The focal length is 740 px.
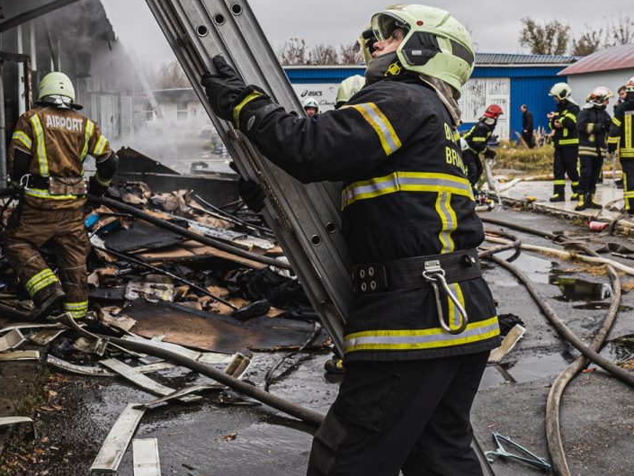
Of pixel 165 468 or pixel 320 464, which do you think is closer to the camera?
pixel 320 464

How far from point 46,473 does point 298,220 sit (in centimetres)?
179

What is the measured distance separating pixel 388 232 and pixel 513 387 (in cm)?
276

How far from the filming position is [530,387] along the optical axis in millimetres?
4734

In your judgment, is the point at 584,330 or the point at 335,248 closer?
the point at 335,248

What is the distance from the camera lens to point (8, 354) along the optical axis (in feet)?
15.7

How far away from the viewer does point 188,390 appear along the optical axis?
4385 mm

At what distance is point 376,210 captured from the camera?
2.38 metres

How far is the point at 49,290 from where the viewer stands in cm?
566

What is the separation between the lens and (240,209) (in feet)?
33.4

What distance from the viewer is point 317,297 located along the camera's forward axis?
8.82 ft

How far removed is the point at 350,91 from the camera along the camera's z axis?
5675 mm

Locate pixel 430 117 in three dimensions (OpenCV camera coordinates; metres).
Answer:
(0.35, -0.38, 2.35)

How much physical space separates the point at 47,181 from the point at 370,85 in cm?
410

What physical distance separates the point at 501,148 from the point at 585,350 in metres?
26.1

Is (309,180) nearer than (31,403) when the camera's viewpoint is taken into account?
Yes

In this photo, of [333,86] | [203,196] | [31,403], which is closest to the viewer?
[31,403]

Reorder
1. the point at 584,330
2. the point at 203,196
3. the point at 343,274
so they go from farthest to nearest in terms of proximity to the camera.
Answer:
the point at 203,196, the point at 584,330, the point at 343,274

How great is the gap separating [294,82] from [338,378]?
2833 centimetres

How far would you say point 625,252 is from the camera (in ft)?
30.6

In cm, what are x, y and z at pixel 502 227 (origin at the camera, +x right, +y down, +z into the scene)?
(284, -18, 1175)

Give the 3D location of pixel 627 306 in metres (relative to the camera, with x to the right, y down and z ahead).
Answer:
(2.79, 0.61, 6.98)

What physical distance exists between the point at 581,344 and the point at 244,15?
3.79 metres
